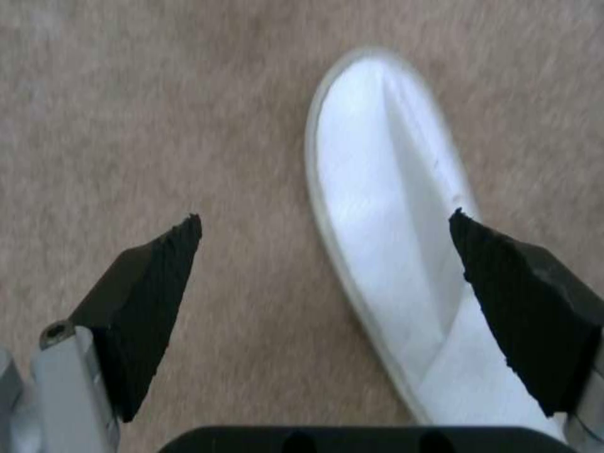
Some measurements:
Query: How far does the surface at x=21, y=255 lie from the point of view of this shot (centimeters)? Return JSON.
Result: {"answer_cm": 19.7}
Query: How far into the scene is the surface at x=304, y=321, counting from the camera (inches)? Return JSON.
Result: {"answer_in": 8.1}
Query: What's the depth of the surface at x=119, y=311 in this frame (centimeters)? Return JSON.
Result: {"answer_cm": 7.4}
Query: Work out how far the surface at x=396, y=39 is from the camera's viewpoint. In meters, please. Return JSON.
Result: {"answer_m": 0.234}
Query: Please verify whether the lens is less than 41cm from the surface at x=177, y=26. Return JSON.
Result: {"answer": true}
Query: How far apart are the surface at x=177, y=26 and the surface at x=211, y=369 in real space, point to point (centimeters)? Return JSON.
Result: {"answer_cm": 18.4}
